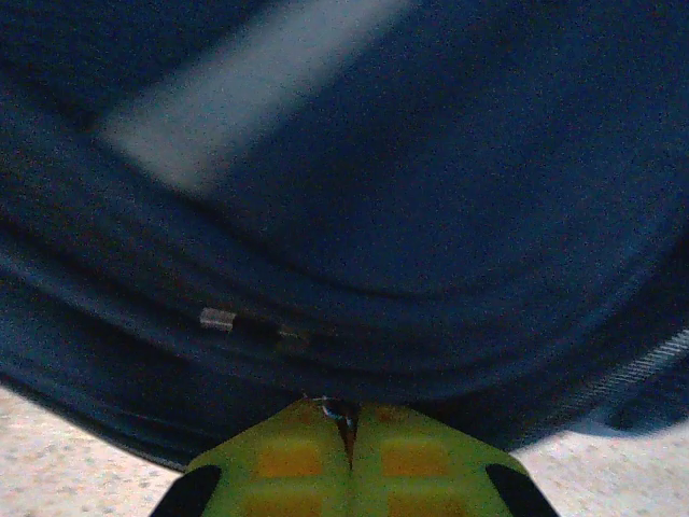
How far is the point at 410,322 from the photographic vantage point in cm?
8.8

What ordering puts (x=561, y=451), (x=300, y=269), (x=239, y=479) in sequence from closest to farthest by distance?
(x=239, y=479) → (x=300, y=269) → (x=561, y=451)

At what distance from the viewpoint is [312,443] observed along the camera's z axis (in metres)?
0.07

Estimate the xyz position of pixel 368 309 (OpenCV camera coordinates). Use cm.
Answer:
(0.5, 1.0, 8.7)

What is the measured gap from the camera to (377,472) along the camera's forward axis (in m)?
0.06

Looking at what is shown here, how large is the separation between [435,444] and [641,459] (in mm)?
185

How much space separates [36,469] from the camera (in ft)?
0.54

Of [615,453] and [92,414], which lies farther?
[615,453]

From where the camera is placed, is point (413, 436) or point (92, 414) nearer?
point (413, 436)

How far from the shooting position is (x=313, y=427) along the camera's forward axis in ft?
0.25

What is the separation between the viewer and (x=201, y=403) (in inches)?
3.74

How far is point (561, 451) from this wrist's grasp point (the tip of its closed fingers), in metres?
0.14

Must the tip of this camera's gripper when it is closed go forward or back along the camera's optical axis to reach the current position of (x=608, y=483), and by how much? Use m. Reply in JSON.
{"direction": "forward", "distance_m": 0.101}

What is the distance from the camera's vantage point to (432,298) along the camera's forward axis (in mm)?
89

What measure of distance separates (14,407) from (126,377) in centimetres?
10.9

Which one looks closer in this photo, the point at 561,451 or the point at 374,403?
the point at 374,403

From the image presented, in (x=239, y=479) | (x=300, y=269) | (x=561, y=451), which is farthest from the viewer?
(x=561, y=451)

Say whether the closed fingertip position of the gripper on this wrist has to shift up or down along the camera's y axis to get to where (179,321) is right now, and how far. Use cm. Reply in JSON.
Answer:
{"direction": "up", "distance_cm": 2.2}

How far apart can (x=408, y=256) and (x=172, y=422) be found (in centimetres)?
6.5

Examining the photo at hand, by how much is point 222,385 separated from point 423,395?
4.5 cm

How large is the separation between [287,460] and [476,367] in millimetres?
46

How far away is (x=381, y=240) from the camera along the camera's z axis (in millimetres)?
88

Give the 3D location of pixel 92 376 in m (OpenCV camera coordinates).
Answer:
(-0.056, 0.025, 0.093)

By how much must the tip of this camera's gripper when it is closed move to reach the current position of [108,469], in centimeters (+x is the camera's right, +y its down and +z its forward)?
(-9.8, 4.9, 7.6)

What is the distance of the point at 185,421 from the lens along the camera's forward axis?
3.75 inches

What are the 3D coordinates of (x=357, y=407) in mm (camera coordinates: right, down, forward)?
(2, 29, 84)
